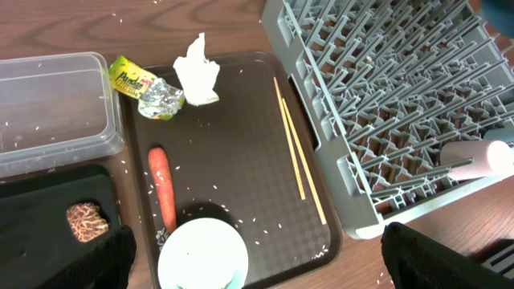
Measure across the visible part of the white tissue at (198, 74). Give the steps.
Actual size ≈ 10.8 cm
Edges: (188, 47), (210, 103)
Size in the image = √((210 − 188)² + (103 − 47)²) = 60 px
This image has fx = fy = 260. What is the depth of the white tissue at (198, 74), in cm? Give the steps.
Depth = focal length × actual size ÷ size in the image = 260 × 10.8 ÷ 60 = 46.8 cm
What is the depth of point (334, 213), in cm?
44.7
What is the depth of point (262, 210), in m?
0.43
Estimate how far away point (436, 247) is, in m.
0.07
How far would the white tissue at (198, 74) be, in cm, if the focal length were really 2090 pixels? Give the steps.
Depth = focal length × actual size ÷ size in the image = 2090 × 10.8 ÷ 60 = 376.2 cm
